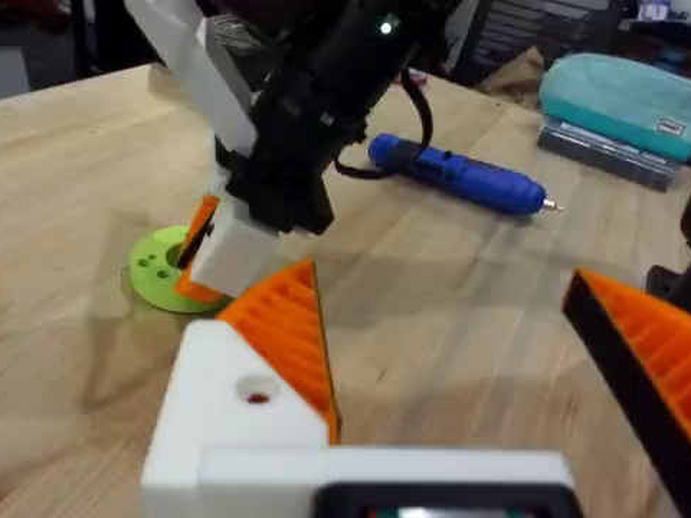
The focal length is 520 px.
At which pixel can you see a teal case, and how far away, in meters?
(631, 94), 0.758 meters

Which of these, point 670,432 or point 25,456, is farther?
point 25,456

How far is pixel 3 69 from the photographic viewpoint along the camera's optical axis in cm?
134.7

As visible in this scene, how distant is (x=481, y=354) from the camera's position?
0.412 meters

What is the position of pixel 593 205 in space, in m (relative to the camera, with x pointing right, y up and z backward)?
(0.311, 0.068, -0.670)

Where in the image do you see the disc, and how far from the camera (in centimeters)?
(161, 269), 38.1 centimeters

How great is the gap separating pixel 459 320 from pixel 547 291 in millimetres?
113

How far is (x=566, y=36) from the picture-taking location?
1.640 metres

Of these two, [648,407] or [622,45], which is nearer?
[648,407]

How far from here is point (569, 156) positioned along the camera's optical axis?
2.555ft

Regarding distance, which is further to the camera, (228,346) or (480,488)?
(228,346)

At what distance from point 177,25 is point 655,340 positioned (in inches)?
9.13

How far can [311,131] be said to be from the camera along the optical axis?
0.280 meters

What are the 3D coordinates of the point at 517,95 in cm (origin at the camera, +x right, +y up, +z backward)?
(49.5, 47.1, -153.6)

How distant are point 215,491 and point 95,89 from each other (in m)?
0.681

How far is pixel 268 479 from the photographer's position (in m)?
0.088

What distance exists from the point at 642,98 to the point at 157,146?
2.155ft

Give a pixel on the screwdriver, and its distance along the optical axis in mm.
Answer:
(459,171), 590 mm

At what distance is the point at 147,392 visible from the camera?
0.320m

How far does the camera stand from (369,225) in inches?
20.77
